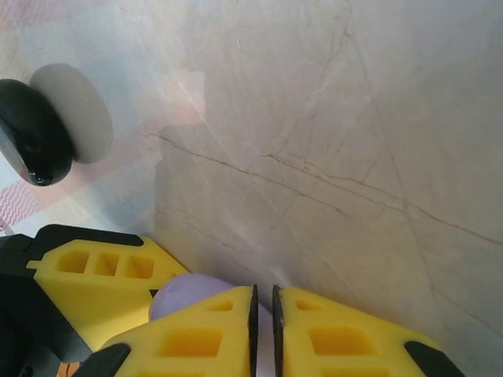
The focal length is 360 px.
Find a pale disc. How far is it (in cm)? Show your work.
Position in the image: (80, 113)
Edges: (50, 64), (104, 155)
Span in the image = sqrt((104 - 50)**2 + (155 - 64)**2) = 106 px
Real span ~ 3.9 cm
Distance from the camera = focal length * real span / span in the image = 360 * 3.9 / 106 = 13.2 cm
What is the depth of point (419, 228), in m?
0.061
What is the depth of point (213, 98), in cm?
8.0
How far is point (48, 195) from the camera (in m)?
0.254
